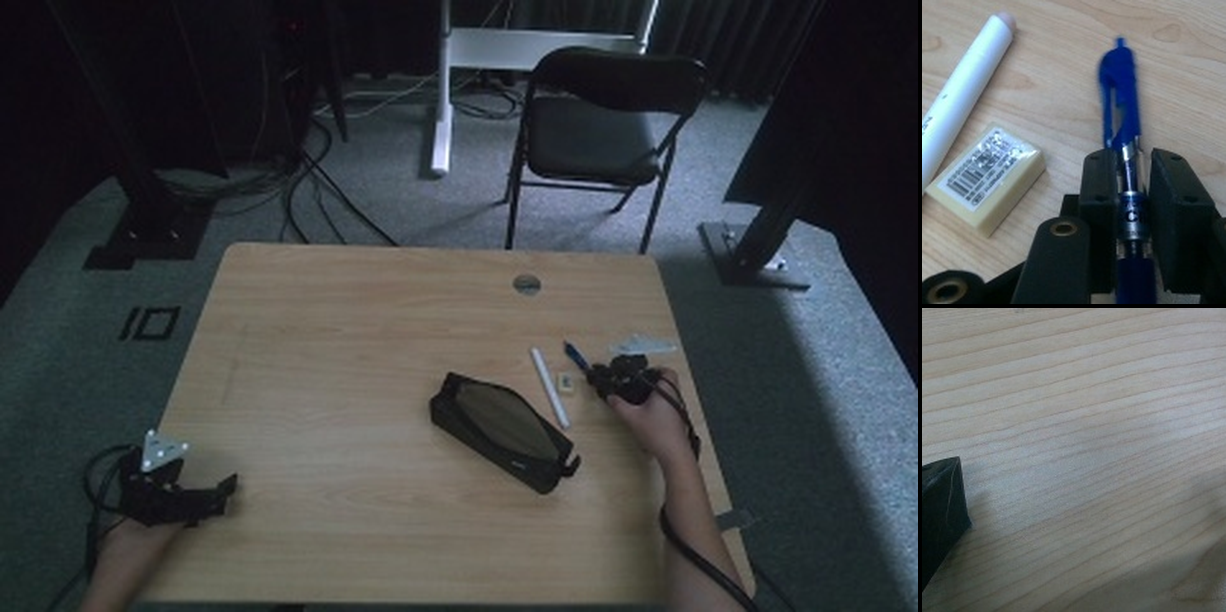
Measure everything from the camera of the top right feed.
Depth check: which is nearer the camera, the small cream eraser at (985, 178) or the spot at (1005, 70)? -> The small cream eraser at (985, 178).
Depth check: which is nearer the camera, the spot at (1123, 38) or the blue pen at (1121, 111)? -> The blue pen at (1121, 111).
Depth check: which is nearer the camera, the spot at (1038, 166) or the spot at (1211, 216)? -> The spot at (1211, 216).
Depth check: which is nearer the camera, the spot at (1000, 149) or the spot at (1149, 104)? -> The spot at (1000, 149).
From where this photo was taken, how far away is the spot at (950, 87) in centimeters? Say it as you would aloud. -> Thirteen centimetres.
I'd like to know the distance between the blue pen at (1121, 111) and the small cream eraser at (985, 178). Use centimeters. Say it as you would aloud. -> Five centimetres.
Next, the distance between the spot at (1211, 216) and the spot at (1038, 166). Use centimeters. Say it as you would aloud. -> Six centimetres.
